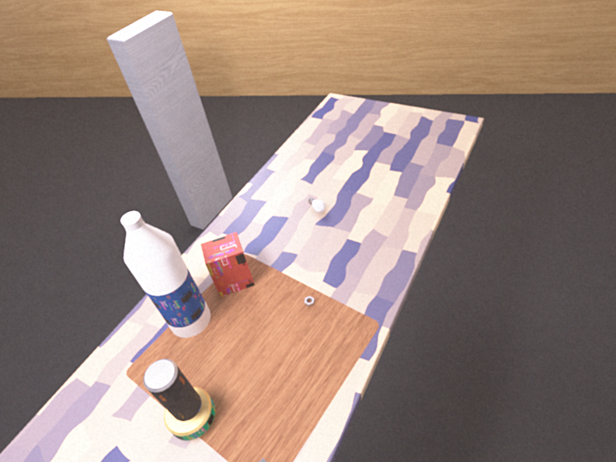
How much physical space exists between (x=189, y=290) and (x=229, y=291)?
0.463ft

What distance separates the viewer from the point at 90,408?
30.92 inches

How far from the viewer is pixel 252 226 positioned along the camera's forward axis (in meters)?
1.076

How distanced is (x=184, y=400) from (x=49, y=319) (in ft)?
5.467

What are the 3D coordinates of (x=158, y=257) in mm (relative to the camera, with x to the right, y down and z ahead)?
(-254, 45, 703)

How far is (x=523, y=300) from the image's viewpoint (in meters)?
1.758

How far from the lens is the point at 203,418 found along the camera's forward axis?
2.337 feet

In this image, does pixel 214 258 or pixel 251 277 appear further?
pixel 251 277

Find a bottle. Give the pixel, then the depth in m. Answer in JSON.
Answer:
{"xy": [165, 276], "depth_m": 0.729}

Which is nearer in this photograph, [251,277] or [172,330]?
[172,330]

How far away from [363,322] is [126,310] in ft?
4.873

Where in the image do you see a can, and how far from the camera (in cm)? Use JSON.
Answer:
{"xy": [172, 390], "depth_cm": 63.2}

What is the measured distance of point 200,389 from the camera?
75.0 cm

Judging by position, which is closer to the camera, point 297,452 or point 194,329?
point 297,452

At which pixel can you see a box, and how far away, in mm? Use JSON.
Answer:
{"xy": [227, 264], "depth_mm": 865}

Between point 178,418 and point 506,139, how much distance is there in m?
2.485

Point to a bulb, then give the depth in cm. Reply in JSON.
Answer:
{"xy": [317, 205], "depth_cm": 106.3}

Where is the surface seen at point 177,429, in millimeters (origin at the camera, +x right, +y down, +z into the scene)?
(-223, 339, 705)

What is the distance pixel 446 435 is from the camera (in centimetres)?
143.2

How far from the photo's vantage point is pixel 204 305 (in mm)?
866

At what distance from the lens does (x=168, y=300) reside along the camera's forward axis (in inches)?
30.29
